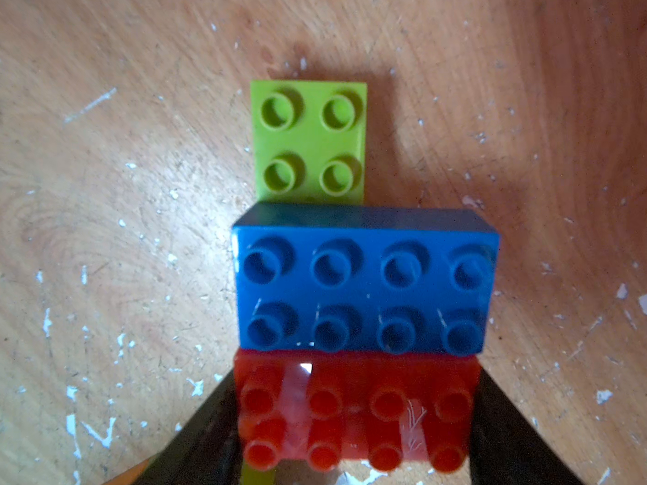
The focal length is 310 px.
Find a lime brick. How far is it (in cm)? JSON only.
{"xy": [308, 142], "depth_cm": 8.3}
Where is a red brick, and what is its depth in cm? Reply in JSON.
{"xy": [384, 382], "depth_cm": 7.4}
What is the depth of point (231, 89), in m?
0.103
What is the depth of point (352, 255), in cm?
7.1
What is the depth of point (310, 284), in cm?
7.3
